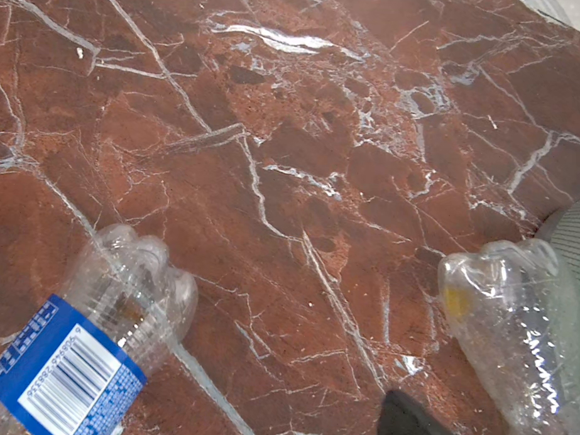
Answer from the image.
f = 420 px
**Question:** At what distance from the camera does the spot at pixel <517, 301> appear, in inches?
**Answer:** 10.5 inches, roughly.

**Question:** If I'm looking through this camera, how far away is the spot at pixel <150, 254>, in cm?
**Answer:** 18.3 centimetres from the camera.

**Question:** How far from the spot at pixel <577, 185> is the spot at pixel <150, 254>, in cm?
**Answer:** 34.9 centimetres

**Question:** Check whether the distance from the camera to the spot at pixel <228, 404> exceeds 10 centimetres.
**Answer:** Yes.

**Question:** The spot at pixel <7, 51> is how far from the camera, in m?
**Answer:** That's 0.238 metres.

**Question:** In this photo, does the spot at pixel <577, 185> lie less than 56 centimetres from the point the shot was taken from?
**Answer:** Yes.

